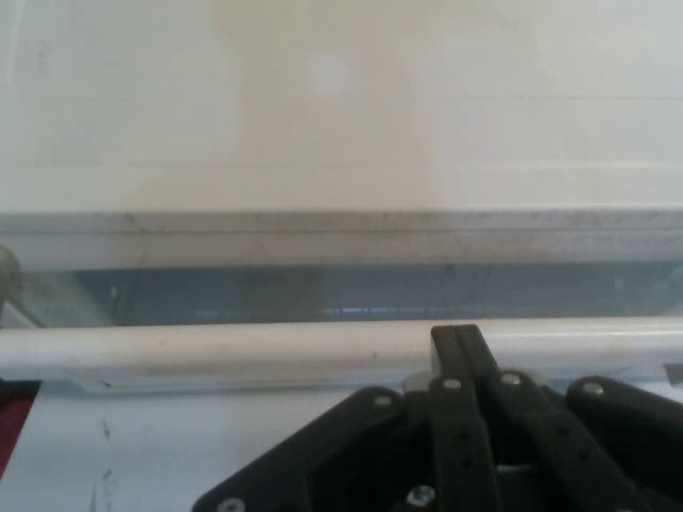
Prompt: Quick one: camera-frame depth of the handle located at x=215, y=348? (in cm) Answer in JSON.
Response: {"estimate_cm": 23.8}

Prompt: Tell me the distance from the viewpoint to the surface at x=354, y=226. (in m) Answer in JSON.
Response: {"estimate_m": 0.259}

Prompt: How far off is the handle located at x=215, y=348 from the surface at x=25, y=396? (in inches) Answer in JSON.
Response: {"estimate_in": 14.2}

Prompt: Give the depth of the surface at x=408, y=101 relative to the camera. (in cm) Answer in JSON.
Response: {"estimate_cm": 27.0}

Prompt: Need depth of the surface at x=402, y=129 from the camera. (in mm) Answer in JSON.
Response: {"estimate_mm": 265}

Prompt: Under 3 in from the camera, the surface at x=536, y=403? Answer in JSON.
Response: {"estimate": false}

